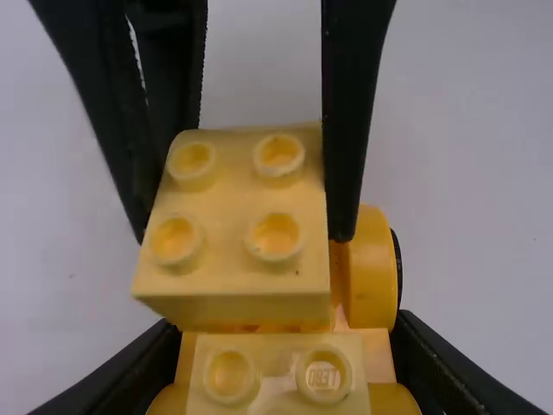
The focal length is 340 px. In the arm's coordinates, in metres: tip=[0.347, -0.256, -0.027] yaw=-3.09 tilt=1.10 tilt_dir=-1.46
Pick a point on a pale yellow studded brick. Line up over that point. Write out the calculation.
Pale yellow studded brick: pixel (276, 374)
Where the gripper would land: (285, 333)
Error right in the picture ≈ 0.001 m
Error up in the picture ≈ -0.016 m
Picture right, in the arm's axes = (cos(yaw), sin(yaw)) = (cos(-3.09), sin(-3.09)) = (-0.999, -0.052)
Picture up, in the arm's axes = (-sin(yaw), cos(yaw)) = (0.052, -0.999)
Move = error right × picture right + error up × picture up = 0.001 × (-0.999, -0.052) + (-0.016) × (0.052, -0.999) = (-0.002, 0.016) m
Target = tip + move = (0.347, -0.256) + (-0.002, 0.016) = (0.345, -0.240) m
Length of the move = √((-0.002)² + 0.016²) = 0.016 m
Lined up to begin with (within 0.02 m)? 0.016 < 0.02, so yes
